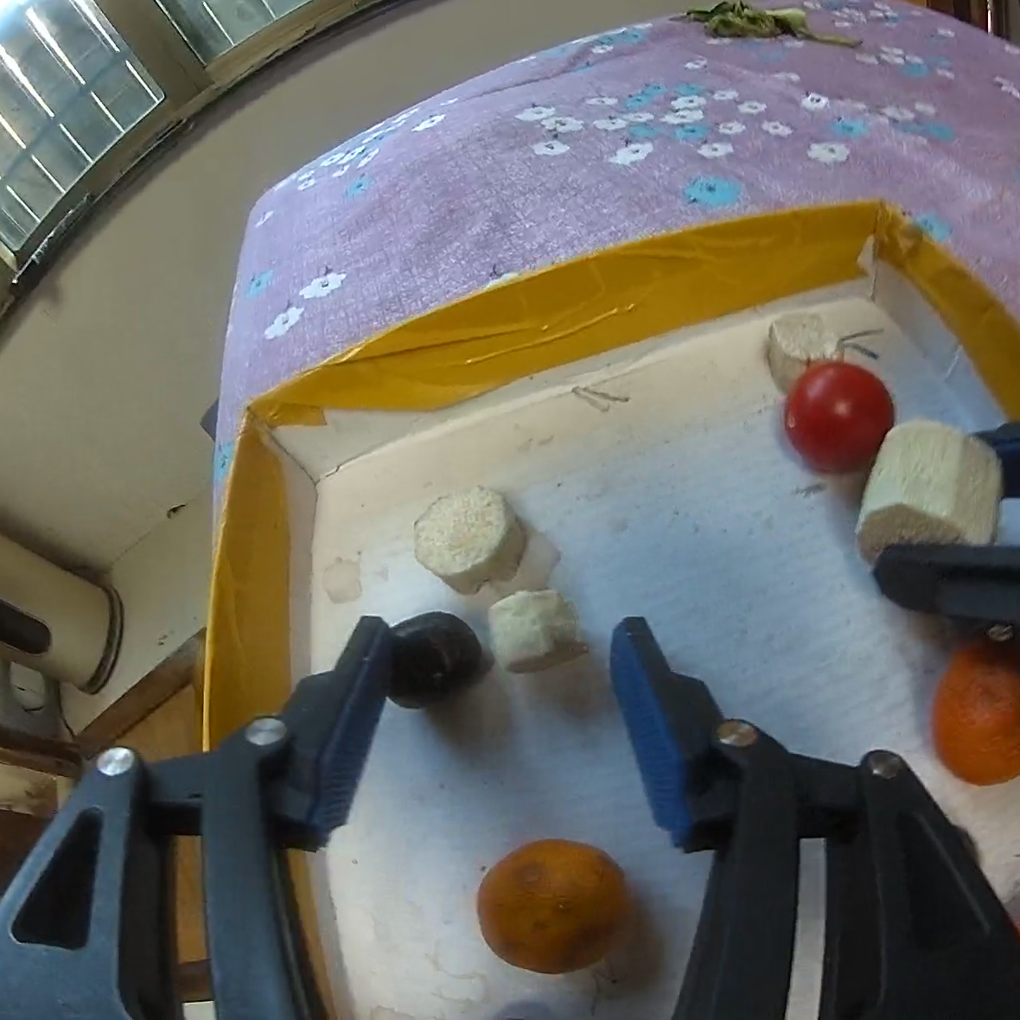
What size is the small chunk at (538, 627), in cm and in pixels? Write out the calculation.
Real size ≈ 2.1 cm
Opposite edges: (491, 642), (577, 616)
Size in pixels = √((577 - 491)² + (642 - 616)²) = 90 px
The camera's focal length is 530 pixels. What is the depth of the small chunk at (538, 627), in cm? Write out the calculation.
Depth = focal length · real size / size in pixels = 530 · 2.1 / 90 = 12.4 cm
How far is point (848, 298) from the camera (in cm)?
15.2
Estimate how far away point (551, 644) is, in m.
0.115
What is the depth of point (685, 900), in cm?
8.9
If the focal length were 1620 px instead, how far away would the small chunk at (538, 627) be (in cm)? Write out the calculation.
Depth = focal length · real size / size in pixels = 1620 · 2.1 / 90 = 37.8 cm
